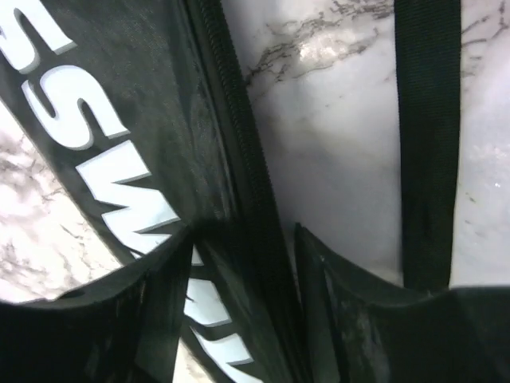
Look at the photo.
Input: Fingertips to the strap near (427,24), what's the distance? No need to be exact. Tell me briefly.
Output: Around 11 centimetres to the strap.
Input: How far would my fingertips travel in a straight line to get to the zipper? No need to be exact. Tell me briefly.
Output: The fingertips are 4 centimetres from the zipper.
